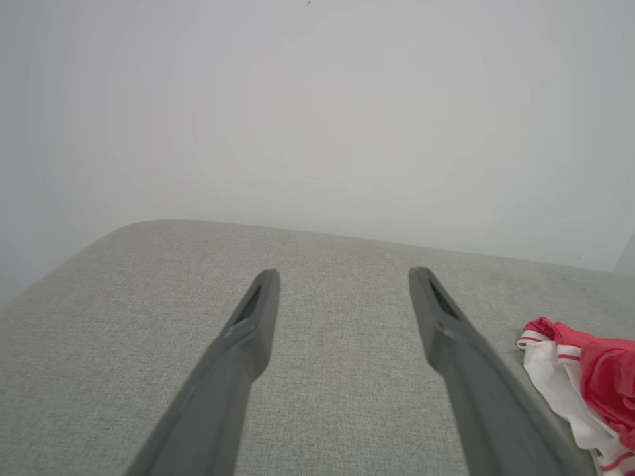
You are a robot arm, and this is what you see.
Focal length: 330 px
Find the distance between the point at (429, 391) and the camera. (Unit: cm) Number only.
25.7
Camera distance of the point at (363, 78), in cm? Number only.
56.2
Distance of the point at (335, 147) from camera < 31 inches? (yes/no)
yes
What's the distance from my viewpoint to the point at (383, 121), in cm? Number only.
59.7
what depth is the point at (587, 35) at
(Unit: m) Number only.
0.507
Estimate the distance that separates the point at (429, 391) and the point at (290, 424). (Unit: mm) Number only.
111
